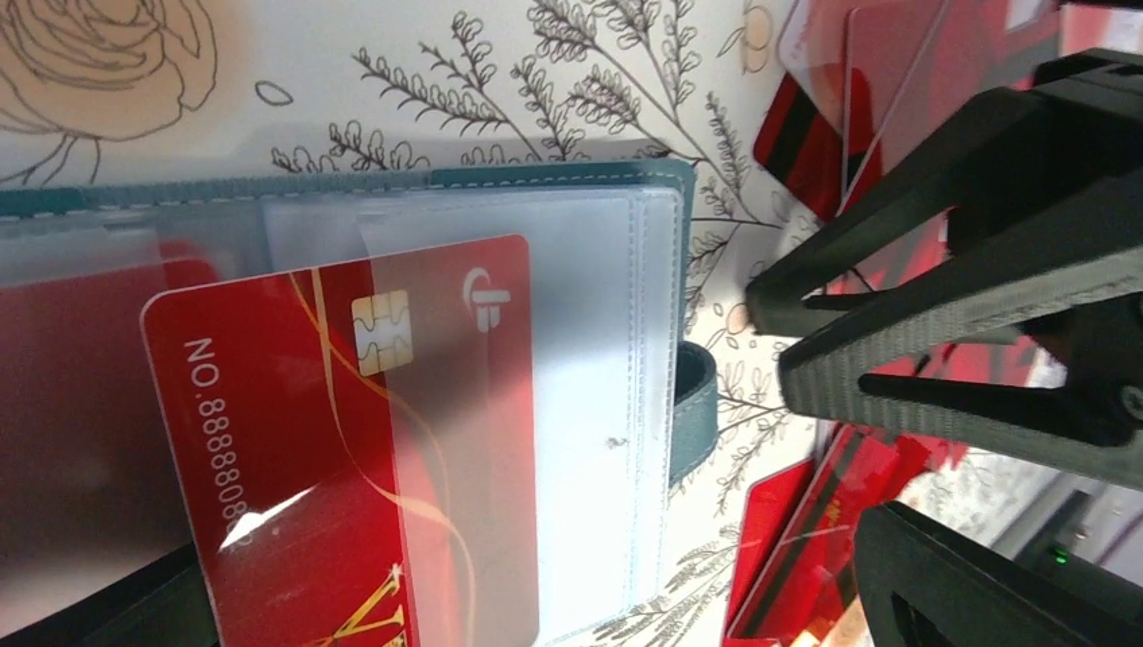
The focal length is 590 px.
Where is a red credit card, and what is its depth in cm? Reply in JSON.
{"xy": [343, 371], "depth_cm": 7.7}
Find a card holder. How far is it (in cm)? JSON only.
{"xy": [204, 223], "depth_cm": 7.4}
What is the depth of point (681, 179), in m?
0.13
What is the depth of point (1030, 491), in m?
0.42
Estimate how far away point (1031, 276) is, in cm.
10.0
